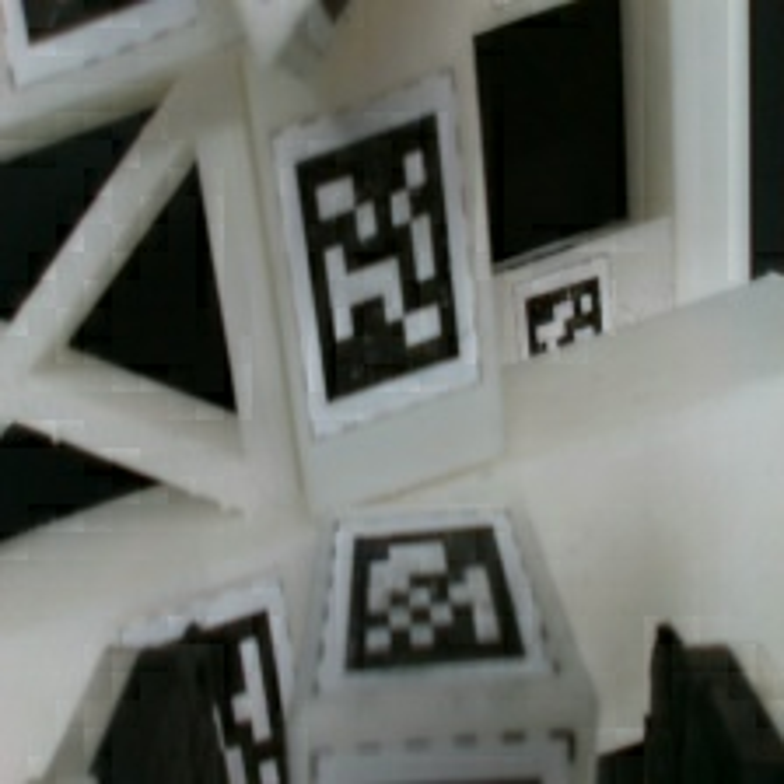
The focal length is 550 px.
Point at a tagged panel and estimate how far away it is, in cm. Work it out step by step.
Location: (376, 253)
Edge pixels: (282, 304), (480, 277)
Apparent span = sqrt((480 - 282)**2 + (304 - 277)**2) = 200 px
Physical span ~ 2.8 cm
Depth = focal length * physical span / apparent span = 550 * 2.8 / 200 = 7.7 cm
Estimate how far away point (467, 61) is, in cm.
7.4
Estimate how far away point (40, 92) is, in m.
0.073
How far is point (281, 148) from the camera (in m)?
0.075
